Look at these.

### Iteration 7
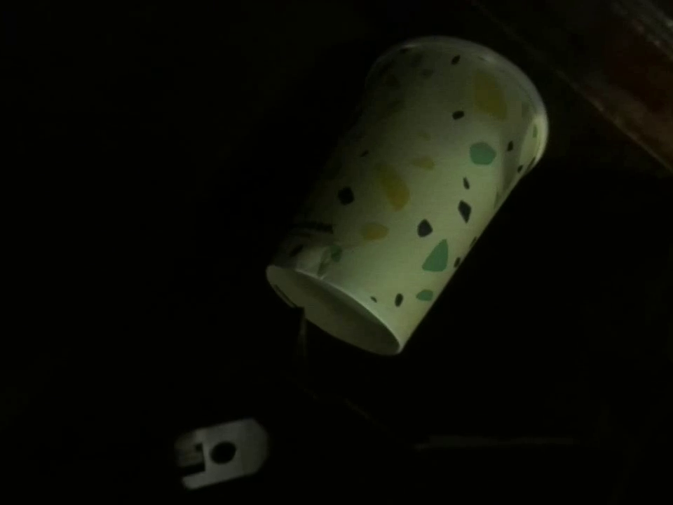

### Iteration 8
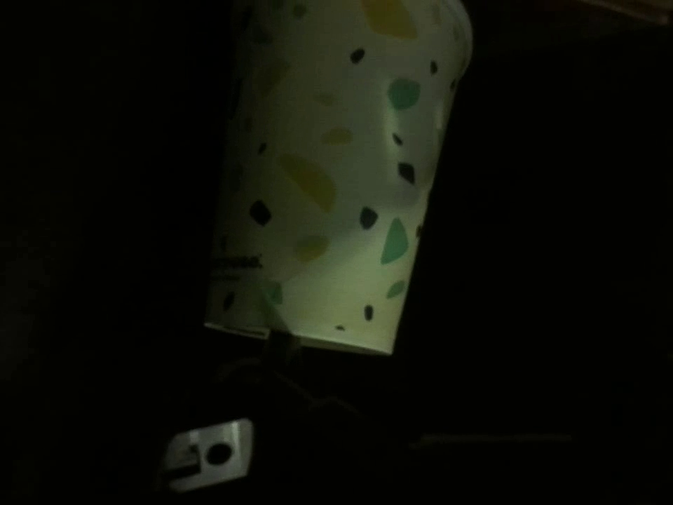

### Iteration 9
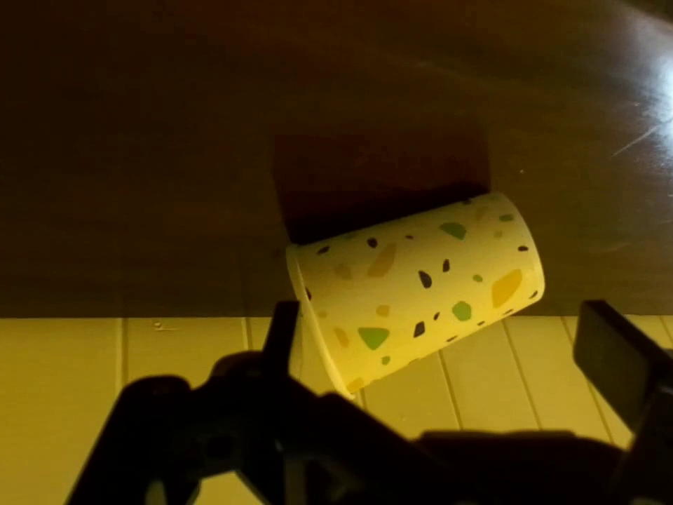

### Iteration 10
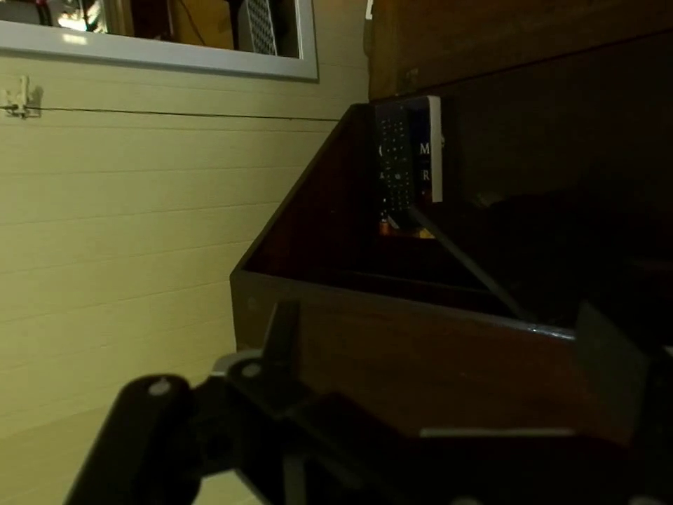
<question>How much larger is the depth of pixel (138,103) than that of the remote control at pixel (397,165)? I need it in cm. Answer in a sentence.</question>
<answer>Pixel (138,103) sits deeper in the scene than the remote control at pixel (397,165), by 17.2 centimeters.</answer>
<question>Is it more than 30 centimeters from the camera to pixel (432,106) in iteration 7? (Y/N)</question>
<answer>N.</answer>
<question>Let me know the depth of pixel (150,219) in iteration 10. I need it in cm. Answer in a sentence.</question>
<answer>The estimated depth of pixel (150,219) in iteration 10 from the camera is 90.3 centimeters.</answer>
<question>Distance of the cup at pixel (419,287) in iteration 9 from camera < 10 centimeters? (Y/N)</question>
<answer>N.</answer>
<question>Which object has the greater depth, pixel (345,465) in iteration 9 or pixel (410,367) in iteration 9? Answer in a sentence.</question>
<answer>Measured from the camera, the farther of pixel (345,465) in iteration 9 and pixel (410,367) in iteration 9 is pixel (410,367) in iteration 9.</answer>
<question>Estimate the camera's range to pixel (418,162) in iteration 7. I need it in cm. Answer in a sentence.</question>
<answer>The picture puts pixel (418,162) in iteration 7 at a depth of 18.3 centimeters.</answer>
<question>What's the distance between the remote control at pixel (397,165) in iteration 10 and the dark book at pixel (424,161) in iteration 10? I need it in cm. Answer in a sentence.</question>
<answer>A straight line from the remote control at pixel (397,165) in iteration 10 to the dark book at pixel (424,161) in iteration 10 would be 4.0 centimeters long.</answer>
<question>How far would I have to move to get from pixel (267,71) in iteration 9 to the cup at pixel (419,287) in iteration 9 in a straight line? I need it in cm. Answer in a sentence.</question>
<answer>Measured in 3D, the distance from pixel (267,71) in iteration 9 to the cup at pixel (419,287) in iteration 9 is 11.1 centimeters.</answer>
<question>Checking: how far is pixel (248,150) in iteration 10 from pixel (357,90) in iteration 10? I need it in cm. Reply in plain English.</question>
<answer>Straight-line distance, pixel (248,150) in iteration 10 to pixel (357,90) in iteration 10: 31.6 centimeters.</answer>
